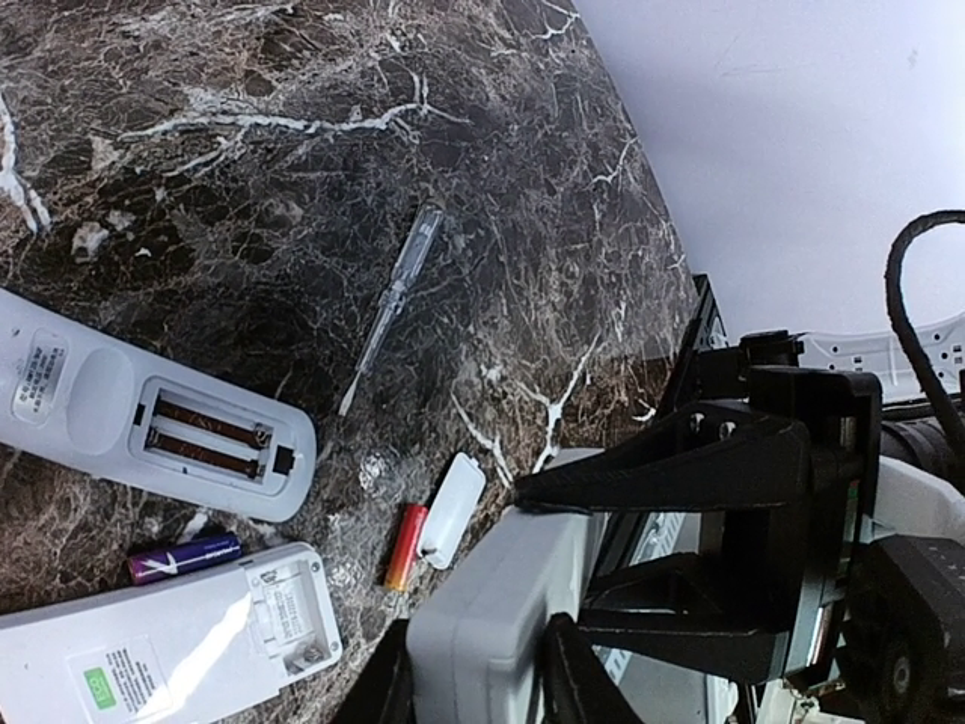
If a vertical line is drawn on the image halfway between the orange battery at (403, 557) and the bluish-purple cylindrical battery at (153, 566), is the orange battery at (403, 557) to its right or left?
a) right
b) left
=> a
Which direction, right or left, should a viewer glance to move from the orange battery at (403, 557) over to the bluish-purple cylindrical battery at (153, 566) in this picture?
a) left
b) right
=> a
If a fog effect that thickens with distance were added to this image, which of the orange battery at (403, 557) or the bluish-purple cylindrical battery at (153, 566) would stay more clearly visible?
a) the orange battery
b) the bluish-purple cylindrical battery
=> b
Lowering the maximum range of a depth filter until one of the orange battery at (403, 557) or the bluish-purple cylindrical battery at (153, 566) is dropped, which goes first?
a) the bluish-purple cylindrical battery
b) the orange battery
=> b
